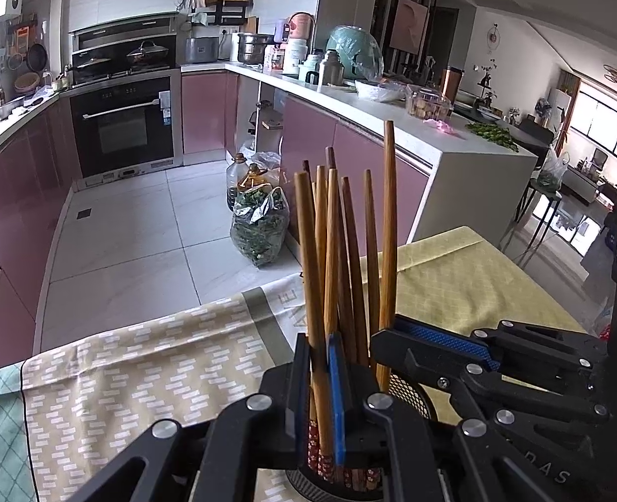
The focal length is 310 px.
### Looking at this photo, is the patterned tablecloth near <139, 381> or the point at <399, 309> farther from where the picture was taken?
The point at <399, 309>, I'd say.

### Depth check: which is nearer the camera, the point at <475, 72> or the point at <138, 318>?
The point at <138, 318> is nearer.

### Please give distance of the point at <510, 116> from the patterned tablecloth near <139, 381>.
About 19.7 ft.

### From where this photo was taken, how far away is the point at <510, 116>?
It's about 13.8 ft away.

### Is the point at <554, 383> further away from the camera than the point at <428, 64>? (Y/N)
N

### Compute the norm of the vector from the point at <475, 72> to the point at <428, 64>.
About 7.5 ft.

